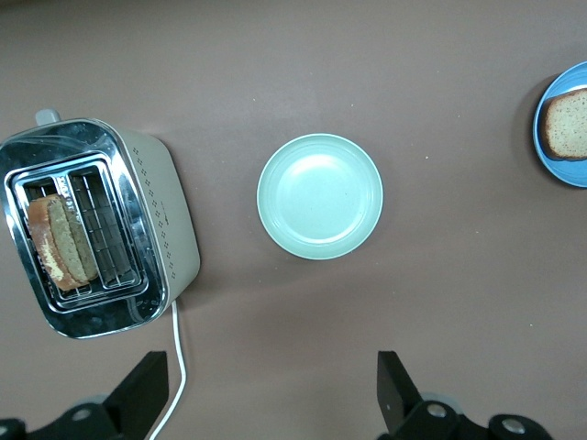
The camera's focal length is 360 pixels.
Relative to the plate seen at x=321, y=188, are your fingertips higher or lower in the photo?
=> The fingertips are lower in the photo.
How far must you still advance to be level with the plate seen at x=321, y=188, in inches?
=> 16.5 in along the approach axis.
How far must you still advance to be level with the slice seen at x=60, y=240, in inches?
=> 8.0 in along the approach axis.
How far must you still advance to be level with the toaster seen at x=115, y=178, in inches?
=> 9.4 in along the approach axis.
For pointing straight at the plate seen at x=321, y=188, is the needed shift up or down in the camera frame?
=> Up, in the image.
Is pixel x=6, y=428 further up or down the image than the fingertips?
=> In the image, pixel x=6, y=428 appears further down.
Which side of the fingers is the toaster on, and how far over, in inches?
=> Maybe 7.6 in left.
